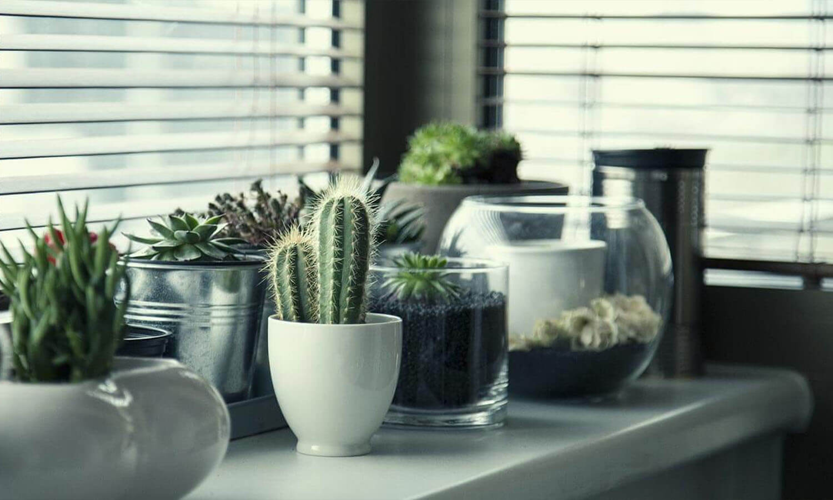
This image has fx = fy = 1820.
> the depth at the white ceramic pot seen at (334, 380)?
145 cm
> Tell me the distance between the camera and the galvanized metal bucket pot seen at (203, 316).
150 cm
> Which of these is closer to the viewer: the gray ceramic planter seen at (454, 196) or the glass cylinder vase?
The glass cylinder vase
